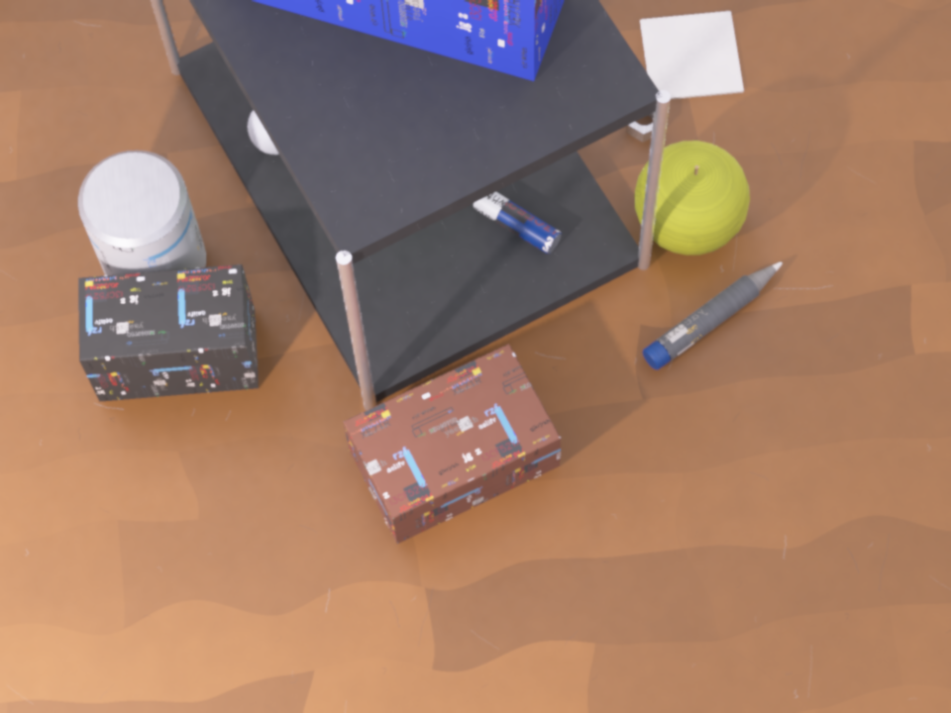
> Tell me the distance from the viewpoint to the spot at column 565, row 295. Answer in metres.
Maybe 1.58 meters.
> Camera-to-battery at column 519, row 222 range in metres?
Roughly 1.58 meters from the viewpoint.
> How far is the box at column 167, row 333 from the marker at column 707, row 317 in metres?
Roughly 0.38 meters in a straight line.
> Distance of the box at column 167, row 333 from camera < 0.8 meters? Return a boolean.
False
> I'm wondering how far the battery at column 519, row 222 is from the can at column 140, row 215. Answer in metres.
About 0.27 meters apart.
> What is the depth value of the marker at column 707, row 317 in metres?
That's 1.57 meters.
